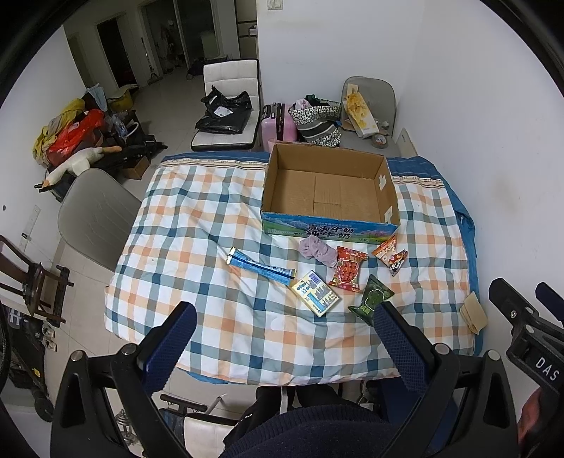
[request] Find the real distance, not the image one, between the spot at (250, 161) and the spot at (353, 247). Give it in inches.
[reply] Around 17.2 inches, point to point.
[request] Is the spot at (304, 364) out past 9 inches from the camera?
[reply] yes
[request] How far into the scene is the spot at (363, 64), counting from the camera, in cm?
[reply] Close to 96.3 centimetres.
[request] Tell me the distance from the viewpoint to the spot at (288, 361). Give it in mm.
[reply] The camera is 423 millimetres from the spot at (288, 361).
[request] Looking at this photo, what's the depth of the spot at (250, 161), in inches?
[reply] I'd estimate 27.6 inches.
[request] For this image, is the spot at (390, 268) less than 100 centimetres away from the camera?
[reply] yes
